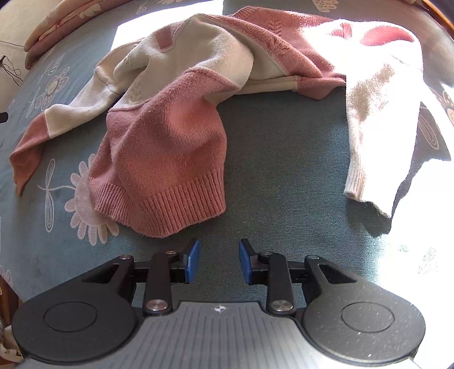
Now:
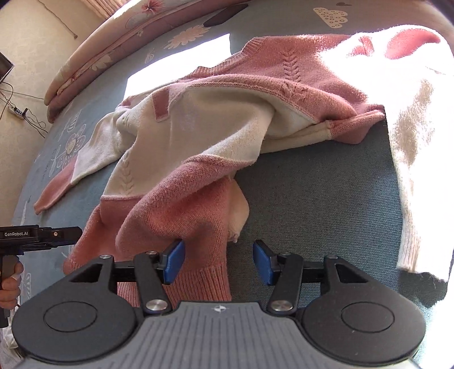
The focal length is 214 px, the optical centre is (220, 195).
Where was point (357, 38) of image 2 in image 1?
[339, 23]
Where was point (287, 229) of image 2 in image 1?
[254, 152]
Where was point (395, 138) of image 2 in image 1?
[351, 99]
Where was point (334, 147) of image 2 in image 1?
[299, 99]
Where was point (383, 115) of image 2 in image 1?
[344, 82]
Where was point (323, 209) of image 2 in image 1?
[285, 141]
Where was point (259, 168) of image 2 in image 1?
[235, 106]
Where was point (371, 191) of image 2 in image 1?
[325, 135]
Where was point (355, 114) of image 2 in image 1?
[320, 76]
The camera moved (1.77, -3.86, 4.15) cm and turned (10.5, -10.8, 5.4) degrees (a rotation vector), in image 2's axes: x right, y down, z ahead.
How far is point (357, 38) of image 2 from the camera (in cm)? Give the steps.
Same point in image 1: (339, 23)
Lens distortion: too large to triangulate
Depth by eye ≈ 19.3 cm
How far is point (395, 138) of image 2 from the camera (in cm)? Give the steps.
Same point in image 1: (351, 99)
Lens distortion: too large to triangulate
Depth by eye ≈ 14.2 cm
